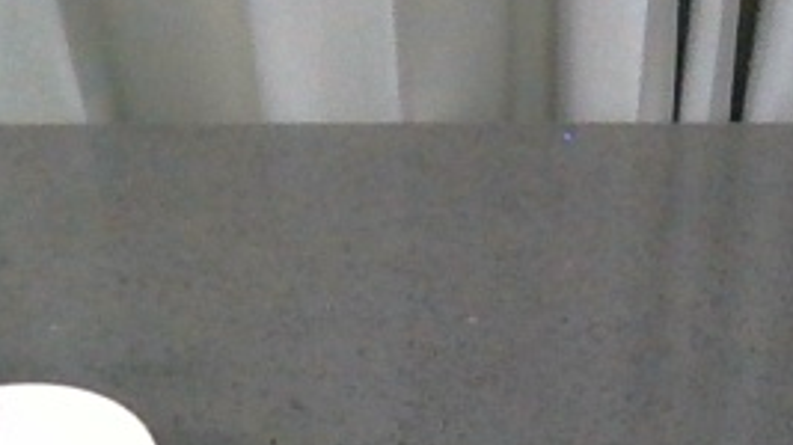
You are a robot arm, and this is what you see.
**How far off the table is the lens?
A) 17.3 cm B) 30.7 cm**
B)

